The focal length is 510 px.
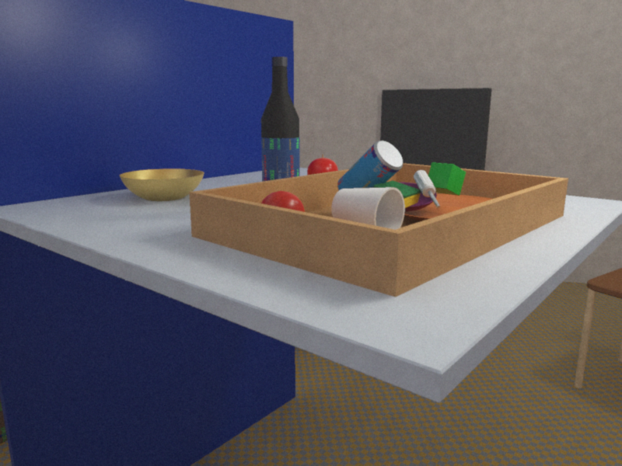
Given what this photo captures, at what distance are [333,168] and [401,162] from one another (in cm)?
41.8

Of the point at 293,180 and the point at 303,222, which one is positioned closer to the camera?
the point at 303,222

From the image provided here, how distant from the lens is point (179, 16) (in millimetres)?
1348

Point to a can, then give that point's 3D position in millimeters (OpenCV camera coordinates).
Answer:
[372, 167], at (110, -117, 904)

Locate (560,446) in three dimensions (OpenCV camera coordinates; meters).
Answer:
(0.857, 0.732, 1.738)

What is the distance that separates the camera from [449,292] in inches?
23.40

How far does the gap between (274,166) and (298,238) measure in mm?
351

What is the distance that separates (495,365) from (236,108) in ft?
5.288

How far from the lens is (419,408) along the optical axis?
6.392 ft

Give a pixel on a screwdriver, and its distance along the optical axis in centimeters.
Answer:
[425, 186], 91.9 centimeters

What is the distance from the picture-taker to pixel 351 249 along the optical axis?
0.610 meters

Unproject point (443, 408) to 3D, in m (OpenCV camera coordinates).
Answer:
(0.510, 0.677, 1.949)

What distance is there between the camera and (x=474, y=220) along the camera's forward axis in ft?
2.301

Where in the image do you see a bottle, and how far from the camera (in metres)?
(280, 128), 0.968 metres

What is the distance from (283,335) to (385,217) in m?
0.379

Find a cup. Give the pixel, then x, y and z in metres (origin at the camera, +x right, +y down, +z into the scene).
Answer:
(367,205), at (0.087, -0.043, 0.786)

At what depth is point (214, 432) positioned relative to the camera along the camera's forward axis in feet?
5.584

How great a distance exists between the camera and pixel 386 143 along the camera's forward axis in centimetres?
92.5

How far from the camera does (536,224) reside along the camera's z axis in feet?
2.936

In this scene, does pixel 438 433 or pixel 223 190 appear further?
pixel 438 433

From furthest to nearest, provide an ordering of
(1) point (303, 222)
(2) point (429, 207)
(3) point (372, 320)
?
(2) point (429, 207) → (1) point (303, 222) → (3) point (372, 320)
